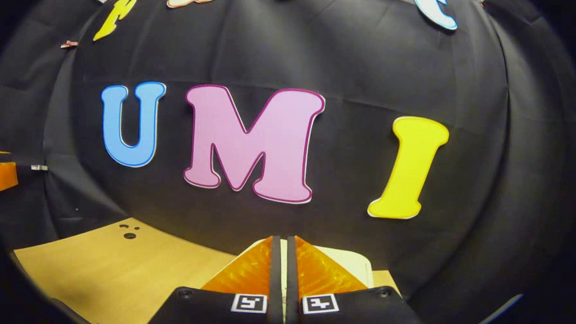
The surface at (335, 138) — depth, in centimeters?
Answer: About 45.4 cm from the camera.
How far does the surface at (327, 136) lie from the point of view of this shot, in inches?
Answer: About 18.0 in.
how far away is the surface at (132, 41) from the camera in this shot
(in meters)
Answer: Roughly 0.381 m from the viewpoint.
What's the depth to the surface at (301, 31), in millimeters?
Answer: Around 408 mm.
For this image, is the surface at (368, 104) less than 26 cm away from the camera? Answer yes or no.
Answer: no
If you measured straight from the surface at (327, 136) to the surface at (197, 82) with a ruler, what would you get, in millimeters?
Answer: It comes to 368 mm.
